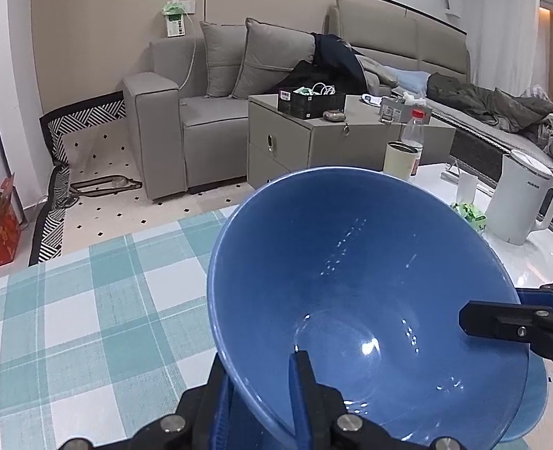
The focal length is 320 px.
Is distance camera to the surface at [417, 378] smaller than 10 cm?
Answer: No.
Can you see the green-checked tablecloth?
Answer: Yes.
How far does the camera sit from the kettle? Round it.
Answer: Approx. 66 cm.
